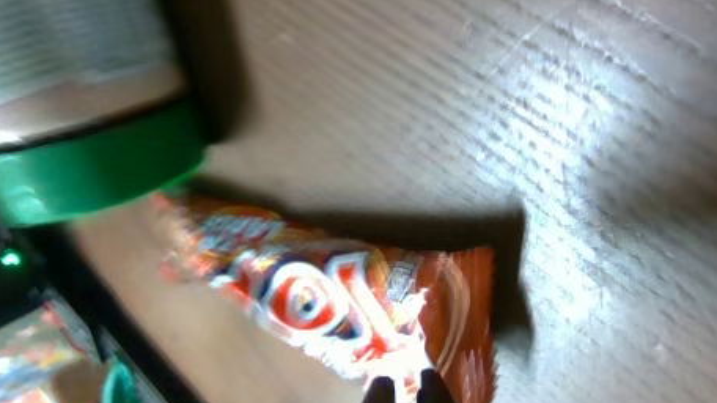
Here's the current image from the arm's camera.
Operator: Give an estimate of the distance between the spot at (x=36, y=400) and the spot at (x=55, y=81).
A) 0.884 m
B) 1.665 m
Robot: B
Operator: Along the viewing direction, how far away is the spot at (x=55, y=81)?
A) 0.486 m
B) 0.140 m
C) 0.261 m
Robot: B
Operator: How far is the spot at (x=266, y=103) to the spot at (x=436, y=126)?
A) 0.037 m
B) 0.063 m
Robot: B
